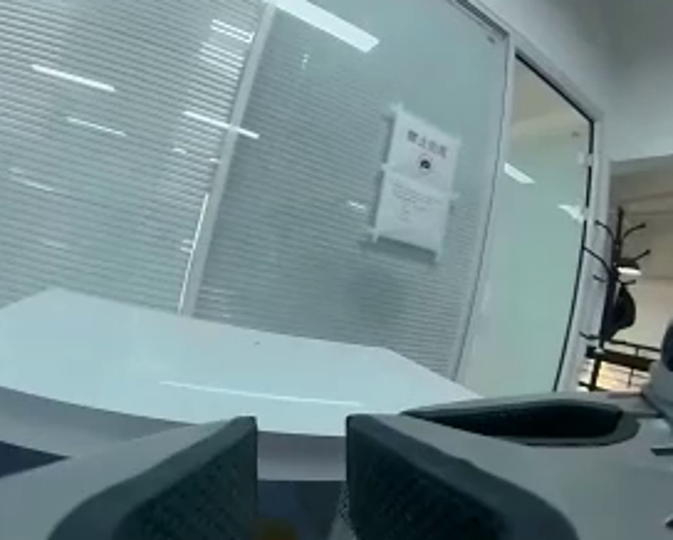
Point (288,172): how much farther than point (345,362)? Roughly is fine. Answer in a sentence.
Point (288,172) sits deeper in the scene than point (345,362), by 67 cm.
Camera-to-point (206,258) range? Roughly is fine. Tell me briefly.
In camera coordinates, point (206,258) has a depth of 98 cm.
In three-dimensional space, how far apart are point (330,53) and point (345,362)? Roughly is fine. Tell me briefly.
The distance separating point (330,53) and point (345,362) is roughly 106 cm.
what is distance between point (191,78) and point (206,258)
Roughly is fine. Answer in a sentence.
The direct distance between point (191,78) and point (206,258) works out to 51 cm.
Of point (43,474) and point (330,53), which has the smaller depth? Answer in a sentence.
In this photo, of point (43,474) and point (330,53), the one closer to the camera is point (43,474).
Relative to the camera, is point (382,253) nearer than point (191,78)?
No
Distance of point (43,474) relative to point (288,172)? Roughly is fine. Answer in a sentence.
Point (43,474) lies at a distance from point (288,172) of about 106 cm.
